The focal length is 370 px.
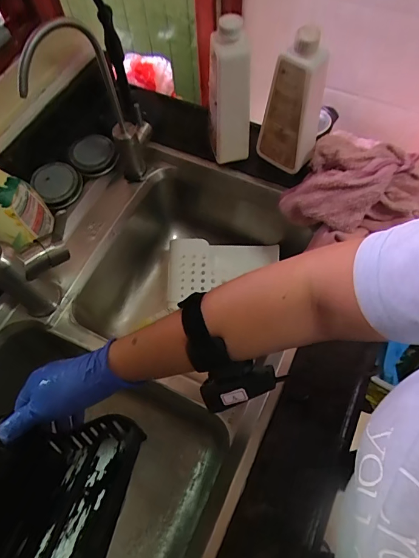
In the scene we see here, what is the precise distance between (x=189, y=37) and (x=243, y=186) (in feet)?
5.73

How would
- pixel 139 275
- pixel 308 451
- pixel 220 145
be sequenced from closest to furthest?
1. pixel 308 451
2. pixel 220 145
3. pixel 139 275

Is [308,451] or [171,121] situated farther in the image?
[171,121]

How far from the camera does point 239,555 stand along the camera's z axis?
15.08 inches

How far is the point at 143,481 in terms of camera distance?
0.61m

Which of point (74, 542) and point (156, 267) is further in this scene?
point (156, 267)

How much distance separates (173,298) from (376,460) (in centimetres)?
49.8

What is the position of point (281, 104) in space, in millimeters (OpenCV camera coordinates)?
(103, -251, 536)

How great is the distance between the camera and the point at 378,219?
1.738 feet

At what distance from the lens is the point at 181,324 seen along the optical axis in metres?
0.33

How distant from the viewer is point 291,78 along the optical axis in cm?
51.2

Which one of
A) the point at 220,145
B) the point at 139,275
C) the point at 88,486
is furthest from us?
the point at 139,275

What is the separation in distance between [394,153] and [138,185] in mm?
402

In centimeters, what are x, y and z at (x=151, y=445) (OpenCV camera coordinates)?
(-9.7, 27.8, 62.2)

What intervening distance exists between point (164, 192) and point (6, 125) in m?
0.27

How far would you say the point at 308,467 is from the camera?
433 mm

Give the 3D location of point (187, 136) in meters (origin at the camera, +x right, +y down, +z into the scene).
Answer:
(-0.041, -0.272, 0.710)

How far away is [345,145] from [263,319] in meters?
0.38

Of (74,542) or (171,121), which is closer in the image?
(74,542)

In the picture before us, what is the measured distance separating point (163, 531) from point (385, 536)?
498mm

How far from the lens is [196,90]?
2.28m

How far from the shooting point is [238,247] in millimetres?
713

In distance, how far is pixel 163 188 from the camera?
0.70 m
